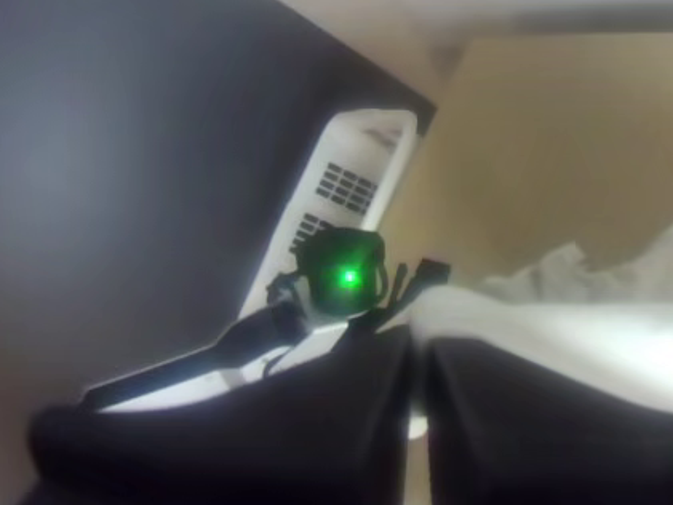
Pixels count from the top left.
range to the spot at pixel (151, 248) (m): 1.63
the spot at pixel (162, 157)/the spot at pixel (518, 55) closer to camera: spot at pixel (518, 55)
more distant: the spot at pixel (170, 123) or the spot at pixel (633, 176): spot at pixel (170, 123)
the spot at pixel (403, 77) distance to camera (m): 1.73
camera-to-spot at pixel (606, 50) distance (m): 0.59
